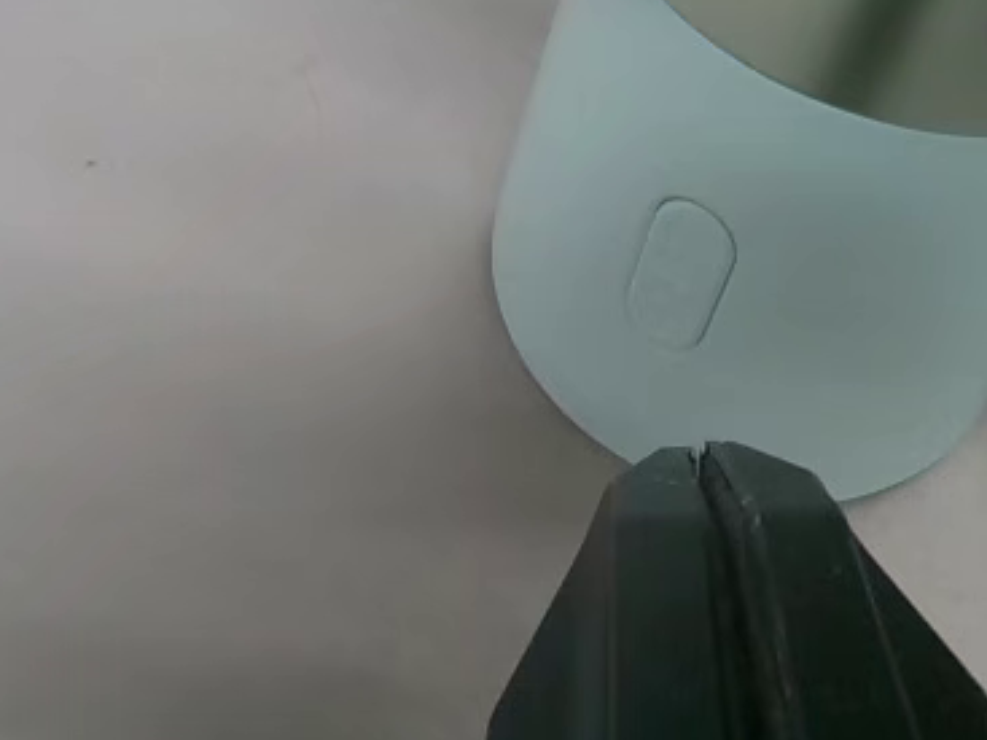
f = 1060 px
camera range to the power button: 12 cm
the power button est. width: 1 cm
